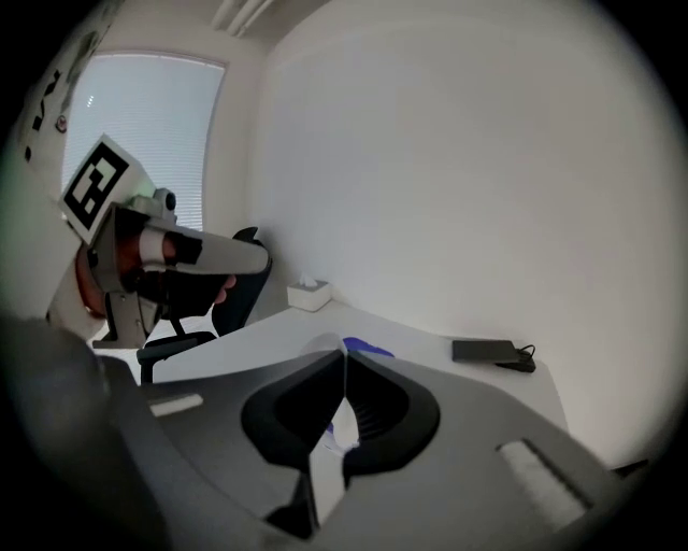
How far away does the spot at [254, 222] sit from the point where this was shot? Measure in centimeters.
Depth: 91.5 cm.
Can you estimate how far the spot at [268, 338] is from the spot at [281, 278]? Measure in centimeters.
Approximately 47.9 cm.
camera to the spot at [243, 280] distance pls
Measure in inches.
Roughly 29.7 in from the viewpoint.
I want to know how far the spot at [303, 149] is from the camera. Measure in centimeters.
Estimated at 55.6 cm.
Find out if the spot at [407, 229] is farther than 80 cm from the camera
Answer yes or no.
no
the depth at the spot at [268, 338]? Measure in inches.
The spot at [268, 338] sits about 15.2 in away.
